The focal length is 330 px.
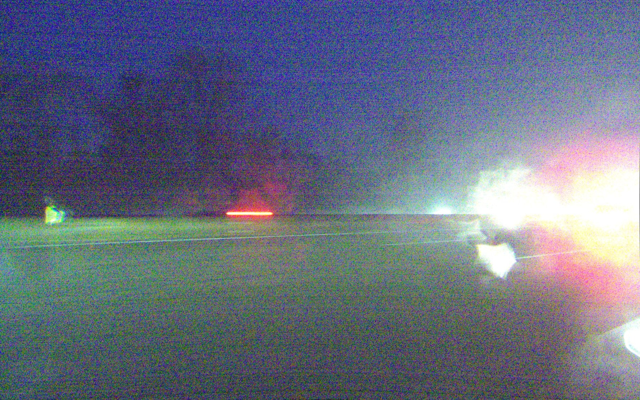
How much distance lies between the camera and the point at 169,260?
7778 mm

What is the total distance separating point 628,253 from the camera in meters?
10.2

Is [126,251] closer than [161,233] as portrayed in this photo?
Yes

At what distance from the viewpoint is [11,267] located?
681 cm

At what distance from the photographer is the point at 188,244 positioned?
10.2 m

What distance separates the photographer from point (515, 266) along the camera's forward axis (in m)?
7.79

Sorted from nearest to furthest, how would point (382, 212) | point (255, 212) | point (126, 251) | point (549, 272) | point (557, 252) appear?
point (549, 272), point (126, 251), point (557, 252), point (255, 212), point (382, 212)

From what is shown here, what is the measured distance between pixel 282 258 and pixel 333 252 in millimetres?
1566

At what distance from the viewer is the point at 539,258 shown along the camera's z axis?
29.2 ft

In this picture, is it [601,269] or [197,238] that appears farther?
[197,238]

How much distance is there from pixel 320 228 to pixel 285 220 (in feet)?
5.95

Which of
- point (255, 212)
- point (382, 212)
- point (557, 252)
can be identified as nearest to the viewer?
point (557, 252)

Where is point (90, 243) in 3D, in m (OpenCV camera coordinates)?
(-7.58, 1.28, 10.72)

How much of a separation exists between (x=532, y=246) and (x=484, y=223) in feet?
37.8

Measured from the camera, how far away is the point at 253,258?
8246 mm

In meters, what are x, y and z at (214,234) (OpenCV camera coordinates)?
(-4.37, 1.22, 13.21)

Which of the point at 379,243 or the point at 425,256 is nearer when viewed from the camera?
the point at 425,256

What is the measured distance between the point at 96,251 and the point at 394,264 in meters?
7.76

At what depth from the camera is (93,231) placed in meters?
11.4

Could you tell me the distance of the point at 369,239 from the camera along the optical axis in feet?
40.4

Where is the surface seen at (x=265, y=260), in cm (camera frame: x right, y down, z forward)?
(-138, 136, 799)

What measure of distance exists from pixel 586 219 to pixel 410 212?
8.72 metres

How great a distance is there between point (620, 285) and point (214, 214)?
49.5 feet
